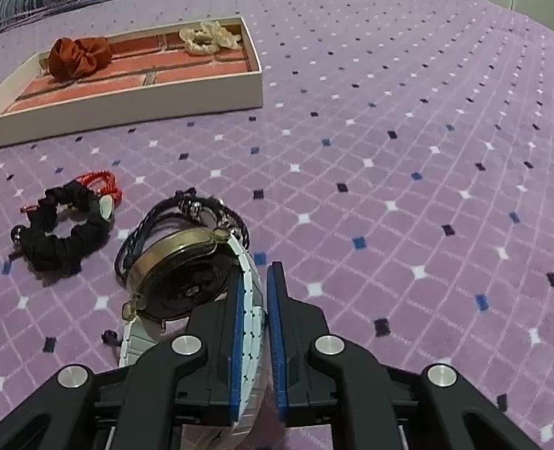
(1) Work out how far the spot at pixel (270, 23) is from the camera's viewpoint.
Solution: 0.518 m.
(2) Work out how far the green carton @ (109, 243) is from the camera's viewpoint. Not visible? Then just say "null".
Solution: null
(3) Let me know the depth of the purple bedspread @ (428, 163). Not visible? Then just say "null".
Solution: 0.236 m.
